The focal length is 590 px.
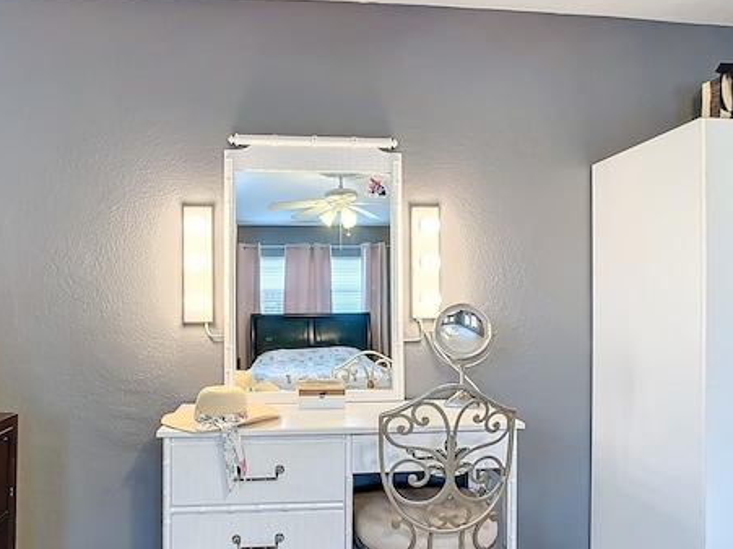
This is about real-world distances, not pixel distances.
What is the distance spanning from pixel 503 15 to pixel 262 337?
177cm

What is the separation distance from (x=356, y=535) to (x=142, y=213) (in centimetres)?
152

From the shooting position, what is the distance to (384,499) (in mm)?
2108

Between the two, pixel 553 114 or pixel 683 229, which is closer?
pixel 683 229

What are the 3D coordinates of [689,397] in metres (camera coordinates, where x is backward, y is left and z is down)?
(-2.12, -1.12, 0.43)

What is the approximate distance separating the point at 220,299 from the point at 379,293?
0.68 metres

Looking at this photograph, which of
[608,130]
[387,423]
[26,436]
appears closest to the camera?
[387,423]

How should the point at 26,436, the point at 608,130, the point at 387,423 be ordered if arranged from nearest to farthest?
the point at 387,423 → the point at 26,436 → the point at 608,130

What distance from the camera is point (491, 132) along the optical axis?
8.78 ft

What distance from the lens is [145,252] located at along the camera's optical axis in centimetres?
242

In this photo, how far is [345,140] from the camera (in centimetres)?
253

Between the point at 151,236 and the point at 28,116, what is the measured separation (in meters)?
0.70

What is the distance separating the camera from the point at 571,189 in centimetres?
273

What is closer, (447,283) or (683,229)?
(683,229)

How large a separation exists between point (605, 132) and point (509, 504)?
169cm

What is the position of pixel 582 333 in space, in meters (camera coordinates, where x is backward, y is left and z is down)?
(-2.71, -0.96, 0.27)

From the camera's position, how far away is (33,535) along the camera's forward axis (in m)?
2.33

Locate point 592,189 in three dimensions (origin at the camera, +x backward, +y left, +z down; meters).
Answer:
(-2.73, -1.01, -0.38)

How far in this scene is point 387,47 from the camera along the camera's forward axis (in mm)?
2616

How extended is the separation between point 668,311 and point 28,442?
8.37 feet

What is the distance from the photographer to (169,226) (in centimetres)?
244

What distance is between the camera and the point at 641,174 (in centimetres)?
240
